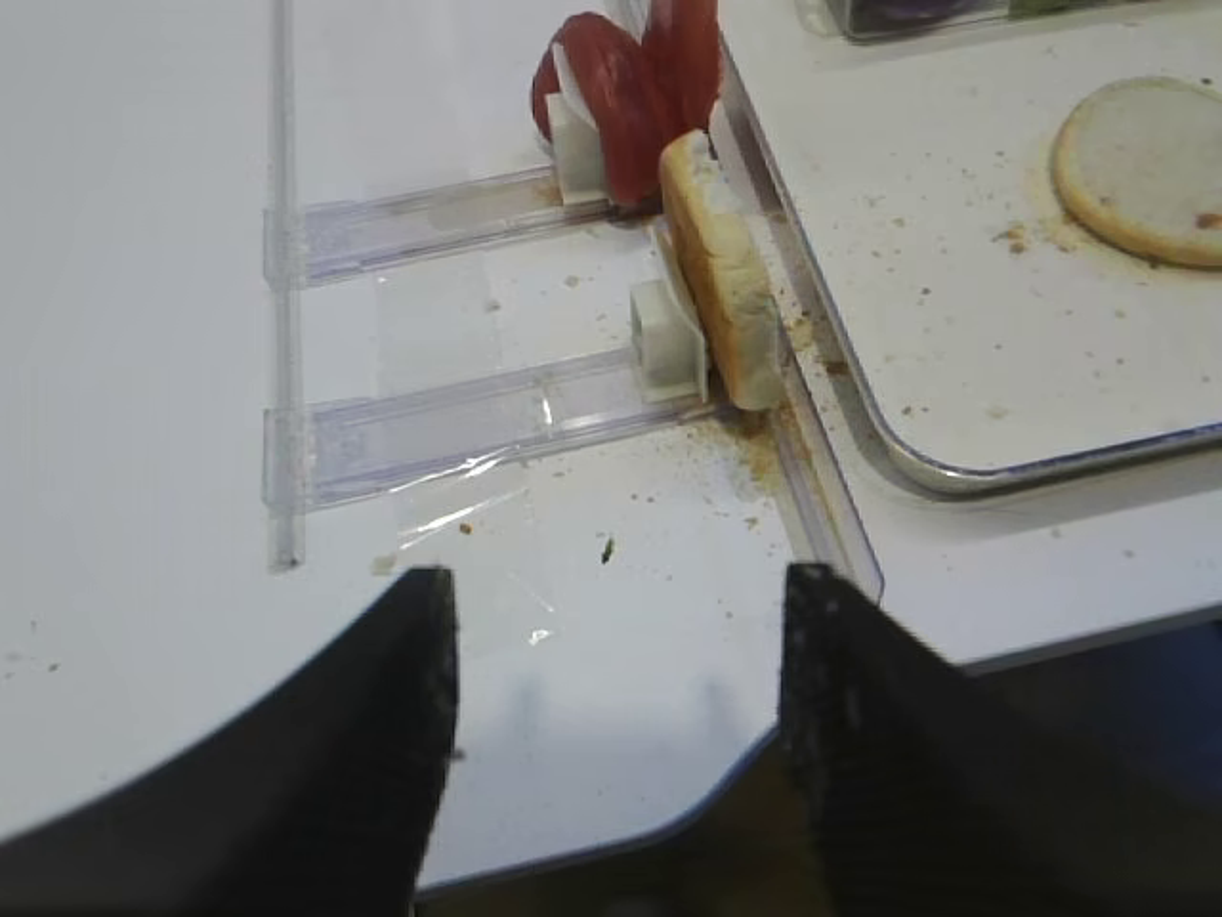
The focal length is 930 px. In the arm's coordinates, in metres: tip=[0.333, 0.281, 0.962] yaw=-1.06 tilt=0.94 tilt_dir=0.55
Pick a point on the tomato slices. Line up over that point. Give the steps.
Tomato slices: pixel (640, 79)
Spot straight below the gripper: (647, 833)
Gap right in the picture: about 0.006 m
Gap up in the picture: about 0.246 m
Picture right, in the arm's axes = (cos(yaw), sin(yaw)) = (cos(-1.06), sin(-1.06)) = (0.489, -0.872)
Picture up, in the arm's axes = (-sin(yaw), cos(yaw)) = (0.872, 0.489)
Move = gap right * picture right + gap up * picture up = 0.006 * (0.489, -0.872) + 0.246 * (0.872, 0.489) = (0.217, 0.115) m
New position = tip + move = (0.333, 0.281) + (0.217, 0.115) = (0.550, 0.396) m
Distance to move = sqrt(0.217^2 + 0.115^2) = 0.246 m
Already lined up (within 0.02 m)? 0.246 >= 0.02, so no
